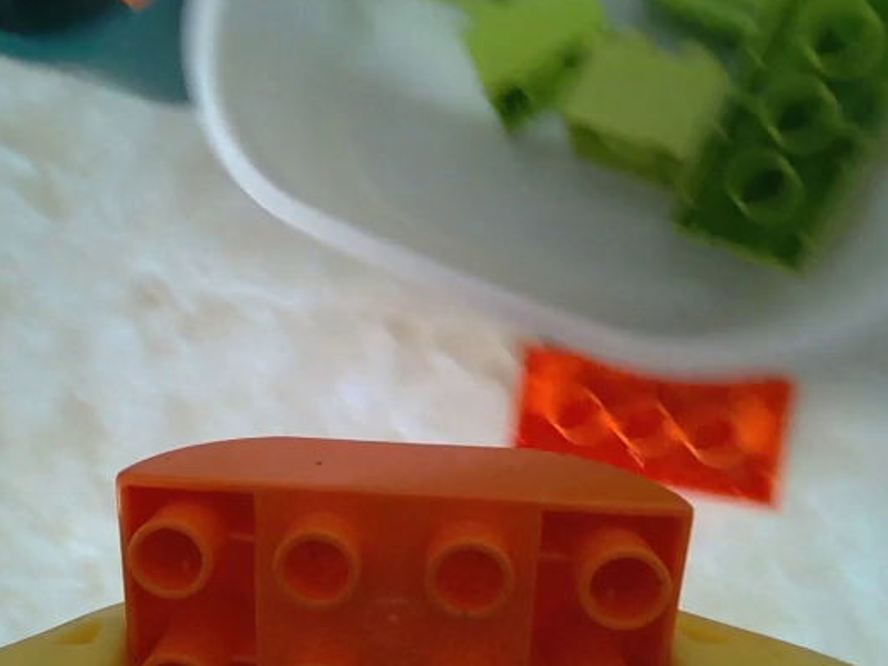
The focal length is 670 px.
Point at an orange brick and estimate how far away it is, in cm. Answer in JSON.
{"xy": [449, 595], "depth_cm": 7.3}
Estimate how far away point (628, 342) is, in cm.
12.4
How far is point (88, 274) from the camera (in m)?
0.25
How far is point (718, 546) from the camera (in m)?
0.18
